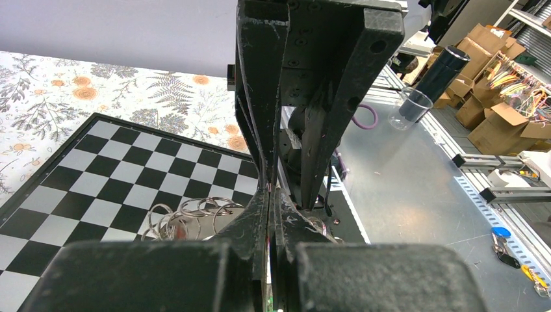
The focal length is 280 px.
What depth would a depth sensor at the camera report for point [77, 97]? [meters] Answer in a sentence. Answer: That's 0.516 meters.
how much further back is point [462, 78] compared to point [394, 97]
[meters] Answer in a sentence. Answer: My estimate is 2.306 meters.
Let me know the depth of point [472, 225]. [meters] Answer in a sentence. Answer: That's 0.586 meters.
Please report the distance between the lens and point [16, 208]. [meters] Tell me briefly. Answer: 0.339 meters, roughly.
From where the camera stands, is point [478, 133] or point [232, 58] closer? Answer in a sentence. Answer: Point [232, 58] is closest.
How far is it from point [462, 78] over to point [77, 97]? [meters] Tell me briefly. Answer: 3.775 meters
